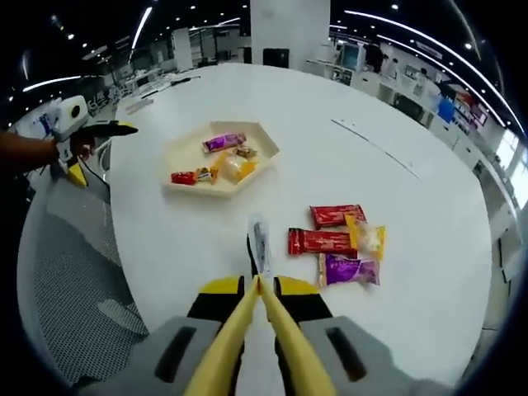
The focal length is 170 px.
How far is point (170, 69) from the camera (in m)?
3.949
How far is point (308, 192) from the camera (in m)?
0.264
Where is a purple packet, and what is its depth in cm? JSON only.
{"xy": [223, 143], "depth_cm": 31.8}
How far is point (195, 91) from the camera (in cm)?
65.1
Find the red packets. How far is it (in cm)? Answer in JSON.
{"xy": [323, 241], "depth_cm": 19.8}
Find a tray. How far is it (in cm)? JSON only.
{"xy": [186, 160], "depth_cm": 31.1}
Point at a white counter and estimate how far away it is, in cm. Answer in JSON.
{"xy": [396, 198], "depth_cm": 25.5}
